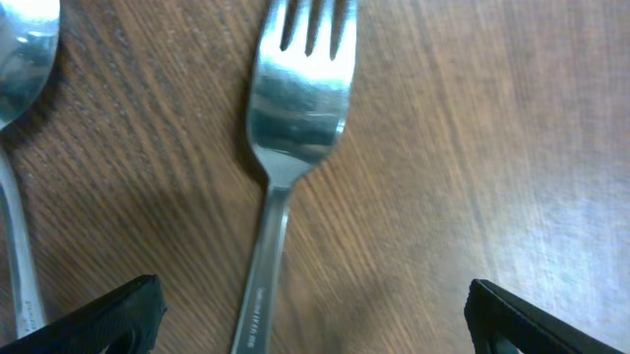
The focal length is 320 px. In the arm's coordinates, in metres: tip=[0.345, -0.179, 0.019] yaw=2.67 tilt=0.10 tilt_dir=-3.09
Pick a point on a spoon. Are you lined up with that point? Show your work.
Spoon: at (30, 16)
Going straight down, the gripper lands at: (305, 240)
Offset right in the picture ≈ -0.069 m
Offset up in the picture ≈ 0.076 m
Picture right, in the arm's axes = (cos(yaw), sin(yaw)) = (cos(2.67), sin(2.67)) = (-0.891, 0.454)
Picture up, in the arm's axes = (-sin(yaw), cos(yaw)) = (-0.454, -0.891)
Move = offset right × picture right + offset up × picture up = -0.069 × (-0.891, 0.454) + 0.076 × (-0.454, -0.891) = (0.027, -0.099) m
Goal = tip + move = (0.345, -0.179) + (0.027, -0.099) = (0.372, -0.278) m
Length of the move = √(0.027² + (-0.099)²) = 0.103 m
Lined up (within 0.02 m)? 0.103 ≥ 0.02, so no
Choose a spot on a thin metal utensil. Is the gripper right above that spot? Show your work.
Thin metal utensil: at (300, 83)
Going straight down, the gripper lands at: (305, 240)
Offset right in the picture ≈ -0.002 m
Offset up in the picture ≈ 0.059 m
Picture right, in the arm's axes = (cos(yaw), sin(yaw)) = (cos(2.67), sin(2.67)) = (-0.891, 0.454)
Picture up, in the arm's axes = (-sin(yaw), cos(yaw)) = (-0.454, -0.891)
Move = offset right × picture right + offset up × picture up = -0.002 × (-0.891, 0.454) + 0.059 × (-0.454, -0.891) = (-0.025, -0.053) m
Goal = tip + move = (0.345, -0.179) + (-0.025, -0.053) = (0.320, -0.232) m
Length of the move = √((-0.025)² + (-0.053)²) = 0.059 m
Lined up (within 0.02 m)? 0.059 ≥ 0.02, so no
